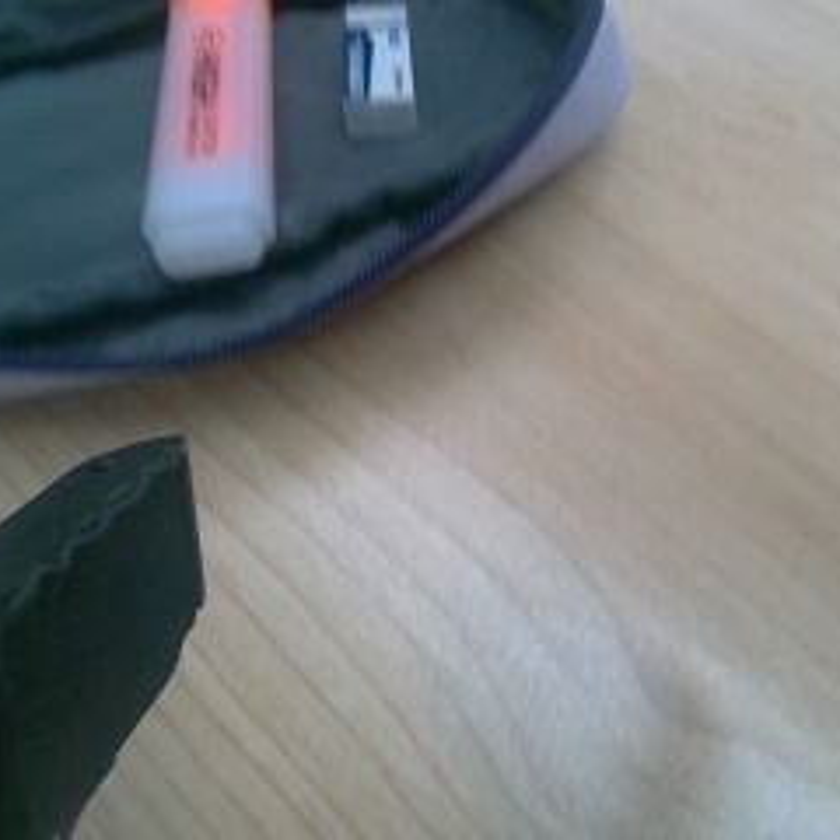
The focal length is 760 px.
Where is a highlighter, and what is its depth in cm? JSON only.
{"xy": [211, 183], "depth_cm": 15.1}
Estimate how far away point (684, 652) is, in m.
0.14
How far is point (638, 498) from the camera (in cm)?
15.5
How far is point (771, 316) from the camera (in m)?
0.18
